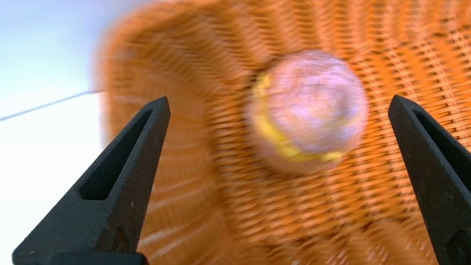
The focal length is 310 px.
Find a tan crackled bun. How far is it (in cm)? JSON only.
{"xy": [307, 109], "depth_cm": 16.9}
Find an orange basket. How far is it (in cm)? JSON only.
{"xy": [431, 15], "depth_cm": 21.2}
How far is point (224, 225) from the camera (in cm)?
21.7
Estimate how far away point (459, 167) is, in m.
0.087
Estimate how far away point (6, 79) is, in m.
0.227
